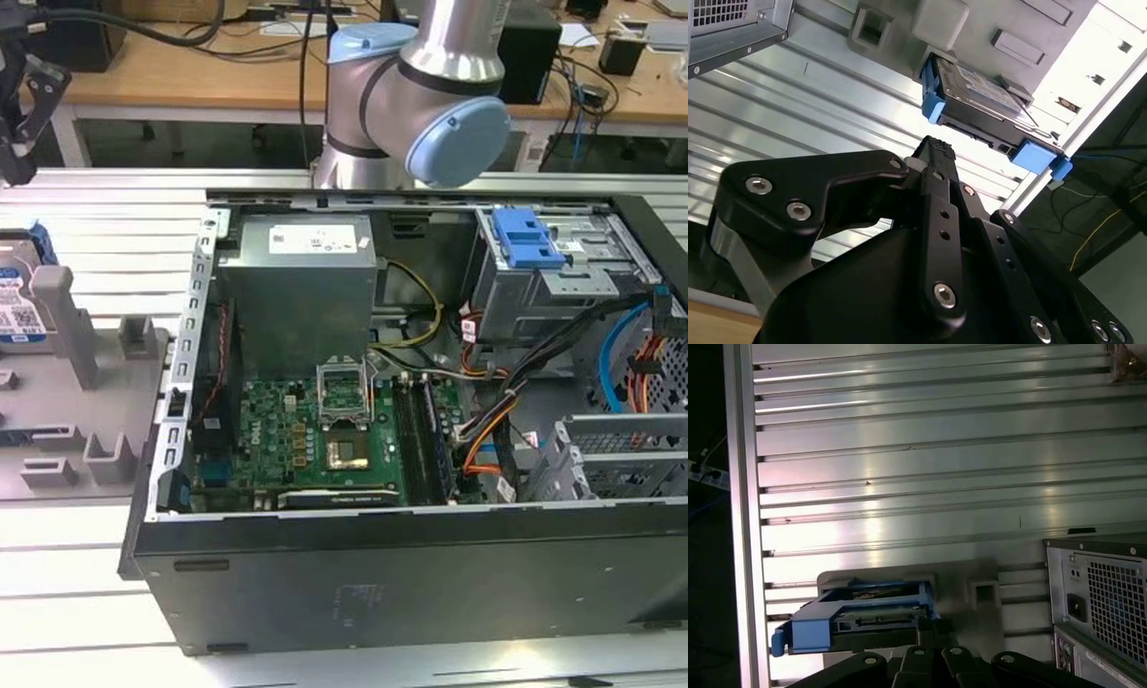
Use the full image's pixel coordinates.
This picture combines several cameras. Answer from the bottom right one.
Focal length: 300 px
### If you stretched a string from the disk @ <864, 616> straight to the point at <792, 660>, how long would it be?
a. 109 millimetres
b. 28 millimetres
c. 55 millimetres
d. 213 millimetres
d

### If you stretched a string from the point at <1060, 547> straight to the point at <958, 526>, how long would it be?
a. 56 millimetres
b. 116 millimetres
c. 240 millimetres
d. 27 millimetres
b

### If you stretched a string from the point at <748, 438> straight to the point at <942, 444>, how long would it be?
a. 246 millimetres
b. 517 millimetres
a

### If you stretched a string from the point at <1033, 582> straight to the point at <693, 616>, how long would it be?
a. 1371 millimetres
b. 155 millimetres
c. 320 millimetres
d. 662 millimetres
a

